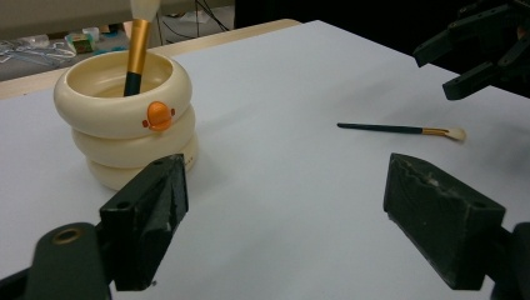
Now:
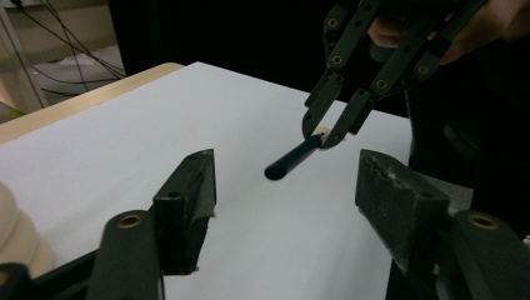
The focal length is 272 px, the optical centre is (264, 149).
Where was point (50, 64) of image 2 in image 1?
[172, 18]
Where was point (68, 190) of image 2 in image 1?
[202, 102]
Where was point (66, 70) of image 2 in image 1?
[184, 25]
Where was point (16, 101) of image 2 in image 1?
hidden
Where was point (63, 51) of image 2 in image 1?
[187, 5]
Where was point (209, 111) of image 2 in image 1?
[324, 64]
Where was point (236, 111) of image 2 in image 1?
[352, 69]
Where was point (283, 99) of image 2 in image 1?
[401, 66]
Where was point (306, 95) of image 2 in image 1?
[428, 67]
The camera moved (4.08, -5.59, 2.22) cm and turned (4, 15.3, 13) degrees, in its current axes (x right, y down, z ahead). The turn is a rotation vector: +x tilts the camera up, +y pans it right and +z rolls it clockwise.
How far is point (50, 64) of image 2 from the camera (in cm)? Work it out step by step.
In image 1: (172, 18)
Lens distortion: small
With the camera's turn undone = (172, 18) rotated by (-4, -15.3, -13) degrees = (55, 58)
Disparity in y = 58 - 64 = -6 px, too small to triangulate
Depth by eye ≈ 210.2 cm
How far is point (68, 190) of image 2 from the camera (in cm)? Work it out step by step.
In image 1: (202, 102)
Lens distortion: small
With the camera's turn undone = (202, 102) rotated by (-4, -15.3, -13) degrees = (112, 143)
Disparity in y = 143 - 190 = -47 px
Pixels from centre = 143 - 149 = -6 px
Depth = (focal length × move down - pixels from centre × move ahead) / disparity = (272 × (-5.59) - (-6) × 2.22) / (-47) = (-1520.48 - (-13.32)) / (-47) = -1507.16 / (-47) = 32.1 cm
